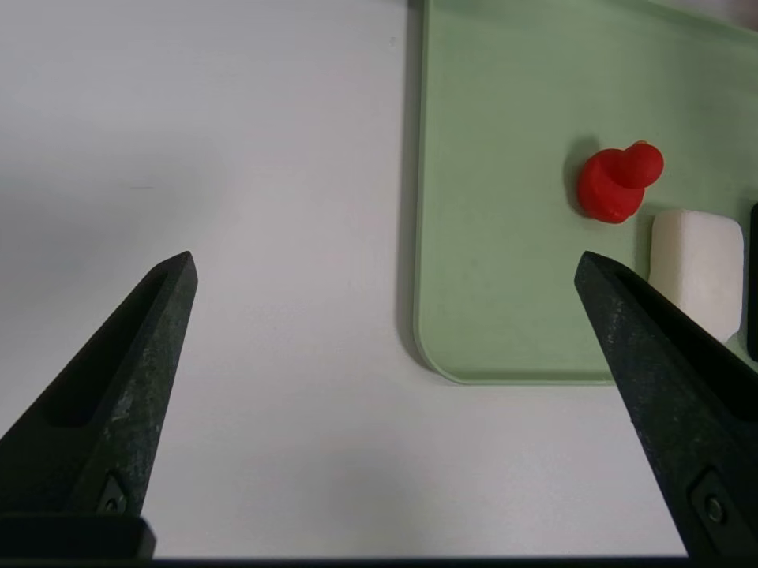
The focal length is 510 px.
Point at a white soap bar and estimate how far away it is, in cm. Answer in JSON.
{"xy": [697, 243], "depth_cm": 32.9}
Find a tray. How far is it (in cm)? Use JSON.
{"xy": [564, 77], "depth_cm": 33.9}
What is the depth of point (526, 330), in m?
0.317
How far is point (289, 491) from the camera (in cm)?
27.1
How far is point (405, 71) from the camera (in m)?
0.306
